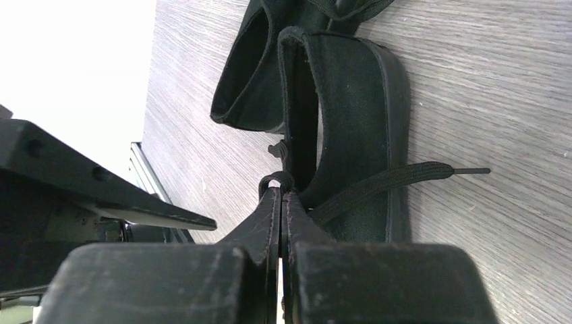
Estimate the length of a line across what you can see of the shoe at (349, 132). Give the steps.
Actual size ≈ 12.0 cm
Edges: (278, 45), (406, 202)
Size in the image = √((406 − 278)² + (202 − 45)²) = 203 px
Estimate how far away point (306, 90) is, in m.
0.164
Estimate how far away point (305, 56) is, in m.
0.160
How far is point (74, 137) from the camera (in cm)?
63.9
